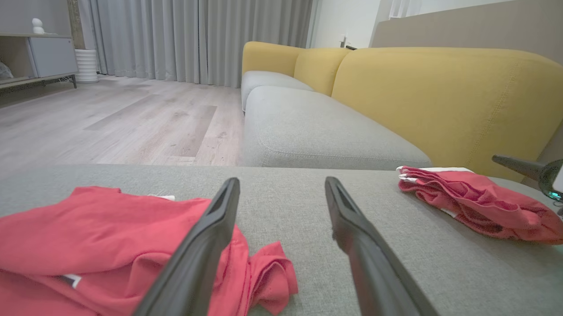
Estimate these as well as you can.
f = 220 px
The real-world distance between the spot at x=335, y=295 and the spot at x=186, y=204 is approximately 6.1 in.
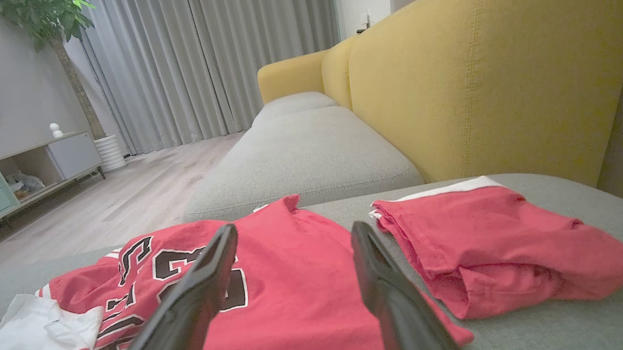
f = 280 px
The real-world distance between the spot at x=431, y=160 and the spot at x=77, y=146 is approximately 116.0 in.
